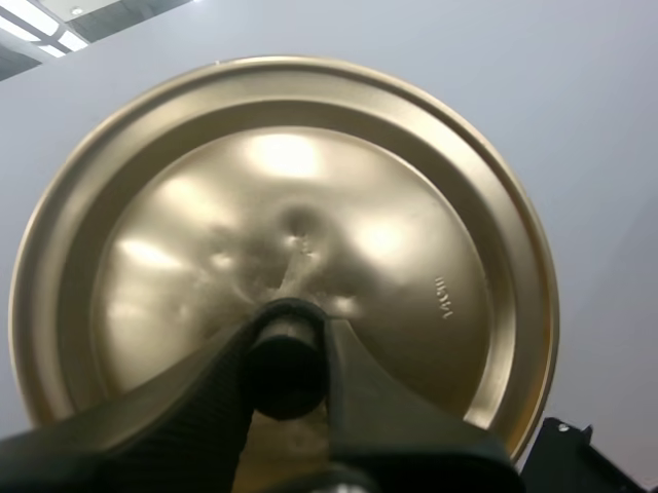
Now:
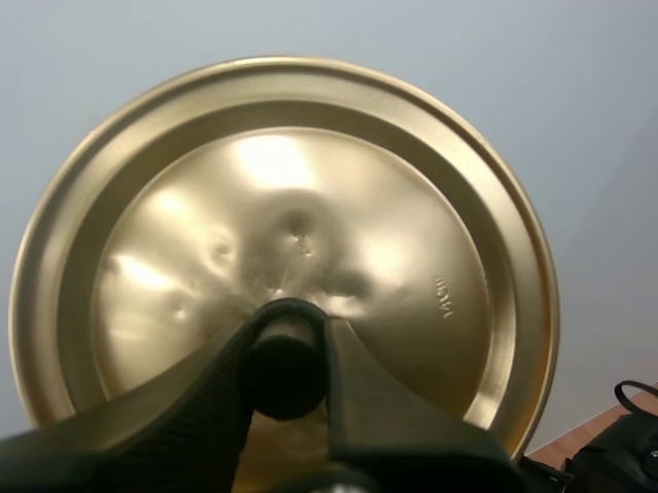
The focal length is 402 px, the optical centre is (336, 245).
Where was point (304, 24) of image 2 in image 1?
hidden
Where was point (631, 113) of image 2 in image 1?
[622, 206]
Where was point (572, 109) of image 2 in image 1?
[567, 200]
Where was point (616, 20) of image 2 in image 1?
[602, 125]
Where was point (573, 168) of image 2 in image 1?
[570, 255]
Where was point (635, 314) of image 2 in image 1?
[640, 402]
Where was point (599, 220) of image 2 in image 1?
[598, 305]
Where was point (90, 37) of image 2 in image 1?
hidden
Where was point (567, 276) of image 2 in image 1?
[568, 359]
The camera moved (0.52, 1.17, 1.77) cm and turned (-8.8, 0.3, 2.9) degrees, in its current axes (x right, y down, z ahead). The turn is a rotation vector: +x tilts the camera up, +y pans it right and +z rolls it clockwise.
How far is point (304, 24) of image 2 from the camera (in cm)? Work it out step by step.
Same point in image 1: hidden, so can't triangulate
Estimated depth ≈ 34.7 cm
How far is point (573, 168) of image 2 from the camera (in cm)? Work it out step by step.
Same point in image 1: (570, 255)
Lens distortion: small
Without the rotation = (570, 255) rotated by (8.8, -0.3, -2.9) degrees = (568, 181)
Disparity in y = 181 − 168 = 13 px
Pixels from centre = 181 − 245 = -64 px
Depth = (focal length × move down − pixels from centre × move ahead) / disparity = (402 × 1.17 − (-64) × 1.77) / 13 = (470.34 − (-113.28)) / 13 = 583.62 / 13 = 44.9 cm
